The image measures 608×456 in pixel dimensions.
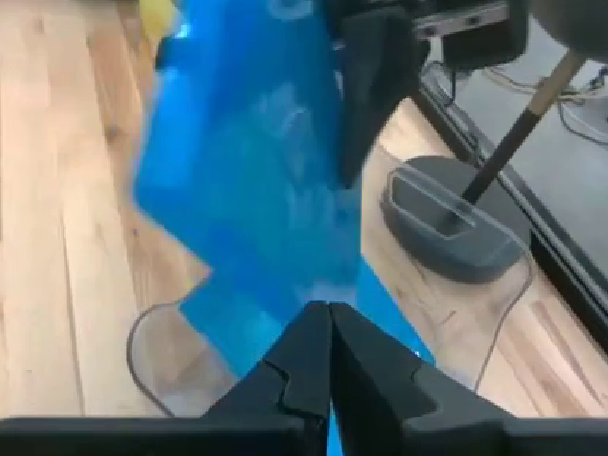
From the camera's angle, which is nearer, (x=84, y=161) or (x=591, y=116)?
(x=84, y=161)

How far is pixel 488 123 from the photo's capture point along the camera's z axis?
8.270 ft

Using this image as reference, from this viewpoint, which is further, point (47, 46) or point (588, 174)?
point (588, 174)

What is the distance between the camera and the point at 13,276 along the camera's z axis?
332mm

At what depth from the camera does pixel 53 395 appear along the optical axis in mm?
290

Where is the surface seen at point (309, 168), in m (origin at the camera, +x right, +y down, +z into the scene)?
(0.002, -0.023, 0.188)

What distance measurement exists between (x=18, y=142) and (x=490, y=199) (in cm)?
46.6

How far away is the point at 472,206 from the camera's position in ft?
1.607

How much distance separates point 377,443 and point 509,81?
10.532 feet

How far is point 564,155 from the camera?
2.547 metres

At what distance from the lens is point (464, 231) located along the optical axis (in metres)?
0.469

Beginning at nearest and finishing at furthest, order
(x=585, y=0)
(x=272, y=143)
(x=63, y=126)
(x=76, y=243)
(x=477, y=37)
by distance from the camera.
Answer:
(x=272, y=143) < (x=477, y=37) < (x=585, y=0) < (x=76, y=243) < (x=63, y=126)

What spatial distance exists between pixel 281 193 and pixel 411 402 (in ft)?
0.379

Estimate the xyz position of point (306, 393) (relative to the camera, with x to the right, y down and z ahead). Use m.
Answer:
(0.000, 0.022, 0.063)

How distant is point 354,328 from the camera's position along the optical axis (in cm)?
8.9

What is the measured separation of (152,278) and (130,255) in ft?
0.092

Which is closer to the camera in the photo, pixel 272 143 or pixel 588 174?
pixel 272 143

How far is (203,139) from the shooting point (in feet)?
0.417

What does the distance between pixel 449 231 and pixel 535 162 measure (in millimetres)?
2235

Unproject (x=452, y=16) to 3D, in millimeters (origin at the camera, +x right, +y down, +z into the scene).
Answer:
(69, -99, 227)

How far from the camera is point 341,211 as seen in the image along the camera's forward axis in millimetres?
220

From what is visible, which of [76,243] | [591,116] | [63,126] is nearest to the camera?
[76,243]

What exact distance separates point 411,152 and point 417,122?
0.072 m
